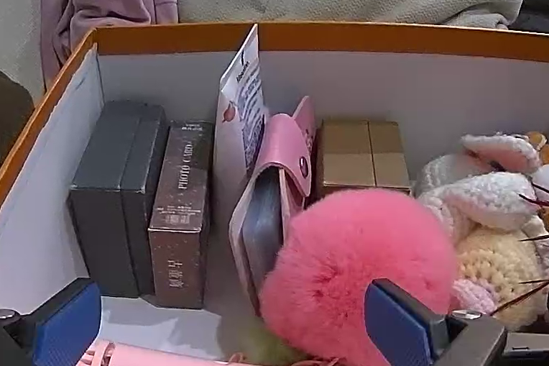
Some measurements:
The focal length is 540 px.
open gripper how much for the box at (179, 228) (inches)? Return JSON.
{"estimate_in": 1.0}
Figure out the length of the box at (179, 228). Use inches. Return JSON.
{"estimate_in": 3.7}
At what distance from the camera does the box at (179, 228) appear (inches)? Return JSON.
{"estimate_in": 9.2}
